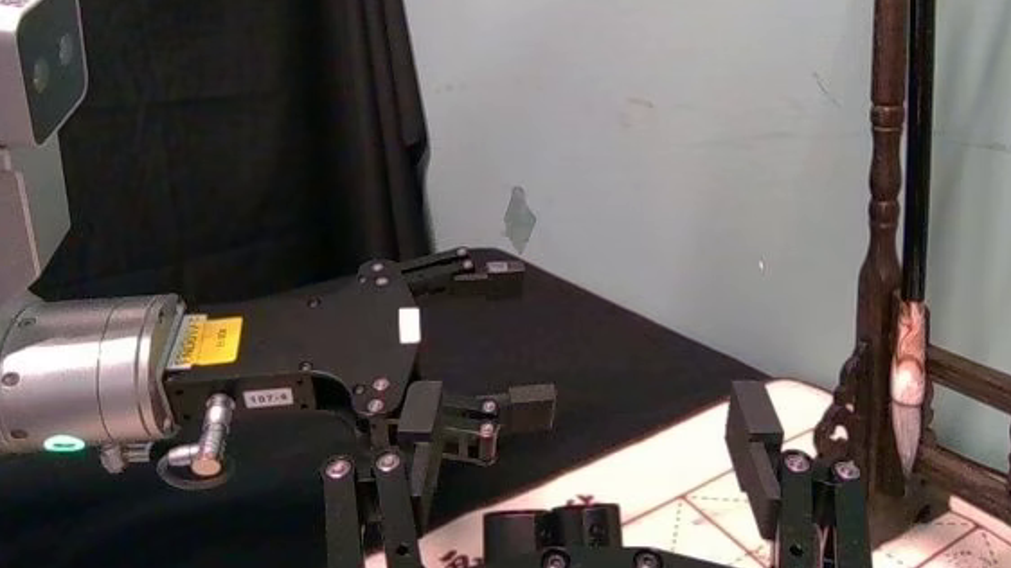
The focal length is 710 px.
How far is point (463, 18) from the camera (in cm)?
80.5
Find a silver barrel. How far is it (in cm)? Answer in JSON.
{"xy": [72, 369], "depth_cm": 25.5}
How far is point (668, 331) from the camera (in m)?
0.572
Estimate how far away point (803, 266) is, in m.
0.465
